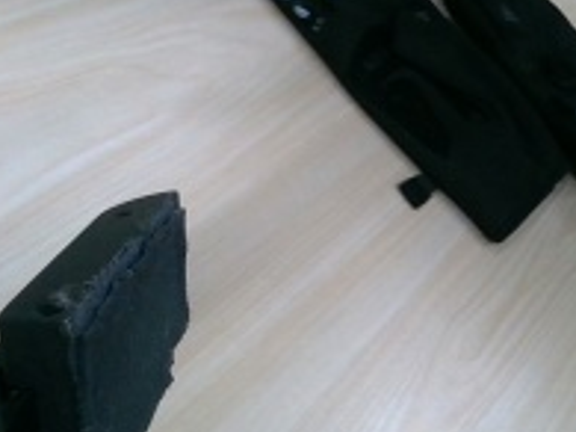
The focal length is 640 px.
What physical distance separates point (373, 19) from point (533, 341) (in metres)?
0.177

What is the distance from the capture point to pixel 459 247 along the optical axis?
0.295 meters

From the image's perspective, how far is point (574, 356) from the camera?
0.293m

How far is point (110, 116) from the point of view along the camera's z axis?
0.254 metres

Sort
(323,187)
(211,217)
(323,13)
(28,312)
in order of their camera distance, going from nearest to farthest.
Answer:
1. (28,312)
2. (211,217)
3. (323,187)
4. (323,13)

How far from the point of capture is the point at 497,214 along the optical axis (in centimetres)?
29.7

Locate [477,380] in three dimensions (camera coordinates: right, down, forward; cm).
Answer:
(8.0, 6.9, 26.7)

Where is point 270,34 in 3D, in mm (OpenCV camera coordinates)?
(-8, -87, 306)

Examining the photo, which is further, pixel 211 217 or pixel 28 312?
pixel 211 217

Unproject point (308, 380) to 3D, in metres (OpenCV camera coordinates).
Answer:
(0.008, 0.060, 0.239)

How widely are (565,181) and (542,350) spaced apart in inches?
4.21

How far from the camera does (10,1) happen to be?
0.259 metres

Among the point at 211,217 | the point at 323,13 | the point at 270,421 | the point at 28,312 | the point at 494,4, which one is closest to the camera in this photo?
the point at 28,312

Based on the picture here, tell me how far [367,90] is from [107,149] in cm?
12.5

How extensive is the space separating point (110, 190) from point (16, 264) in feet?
0.136

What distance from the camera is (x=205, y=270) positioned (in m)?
0.242

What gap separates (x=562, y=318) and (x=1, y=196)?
0.247 m

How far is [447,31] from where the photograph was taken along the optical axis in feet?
1.119

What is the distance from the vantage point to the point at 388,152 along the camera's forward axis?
0.303 metres

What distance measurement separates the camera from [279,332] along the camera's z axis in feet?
0.796

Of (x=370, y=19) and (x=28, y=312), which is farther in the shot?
(x=370, y=19)

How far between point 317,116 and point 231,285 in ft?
0.311

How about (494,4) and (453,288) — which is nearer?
(453,288)
